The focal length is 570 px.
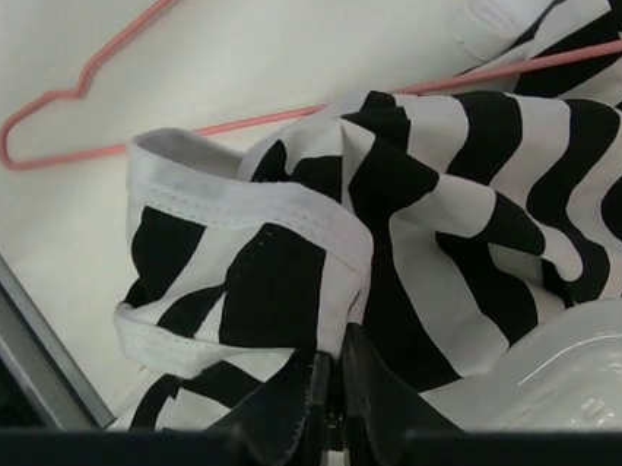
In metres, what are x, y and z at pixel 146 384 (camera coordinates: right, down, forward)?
(-0.095, 0.088, 0.333)

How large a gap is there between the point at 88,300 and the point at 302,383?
28.5 centimetres

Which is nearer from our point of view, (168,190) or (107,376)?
(168,190)

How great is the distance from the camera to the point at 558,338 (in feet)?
0.511

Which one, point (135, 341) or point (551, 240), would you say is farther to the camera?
point (551, 240)

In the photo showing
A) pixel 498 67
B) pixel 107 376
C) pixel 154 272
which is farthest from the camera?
pixel 107 376

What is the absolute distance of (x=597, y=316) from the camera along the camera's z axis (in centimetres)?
15.2

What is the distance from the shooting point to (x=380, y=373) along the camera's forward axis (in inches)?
4.10

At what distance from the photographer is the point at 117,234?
0.345 meters

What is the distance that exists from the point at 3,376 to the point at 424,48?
32.1 cm

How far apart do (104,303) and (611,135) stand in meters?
0.284

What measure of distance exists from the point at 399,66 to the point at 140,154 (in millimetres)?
172

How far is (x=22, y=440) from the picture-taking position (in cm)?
3.4

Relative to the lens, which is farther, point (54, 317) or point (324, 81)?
point (54, 317)

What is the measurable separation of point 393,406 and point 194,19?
293mm

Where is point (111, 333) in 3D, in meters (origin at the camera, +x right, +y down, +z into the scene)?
(-0.118, 0.060, 0.344)

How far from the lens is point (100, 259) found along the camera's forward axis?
1.144ft

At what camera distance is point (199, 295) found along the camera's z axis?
14.0 centimetres

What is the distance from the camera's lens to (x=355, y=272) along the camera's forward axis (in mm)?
131

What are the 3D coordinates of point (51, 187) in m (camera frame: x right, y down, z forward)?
(-0.162, -0.028, 0.366)

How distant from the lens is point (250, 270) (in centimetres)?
13.1

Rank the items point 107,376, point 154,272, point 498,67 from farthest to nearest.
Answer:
1. point 107,376
2. point 498,67
3. point 154,272

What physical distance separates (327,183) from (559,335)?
78 millimetres
